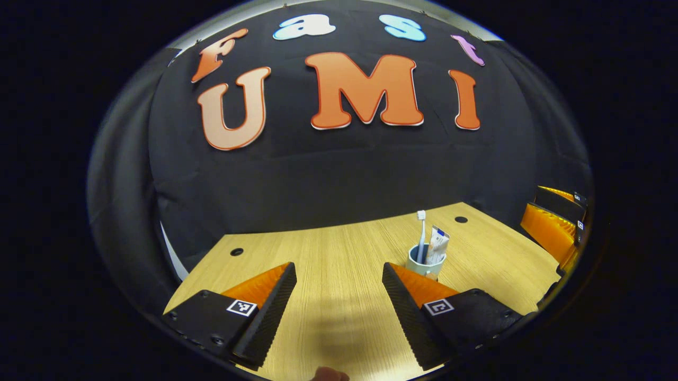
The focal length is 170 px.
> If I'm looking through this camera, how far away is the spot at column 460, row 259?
about 30.0 centimeters
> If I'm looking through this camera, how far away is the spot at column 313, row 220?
about 52.0 centimeters
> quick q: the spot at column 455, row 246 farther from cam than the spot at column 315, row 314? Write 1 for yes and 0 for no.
1
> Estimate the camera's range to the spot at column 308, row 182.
about 45.3 centimeters
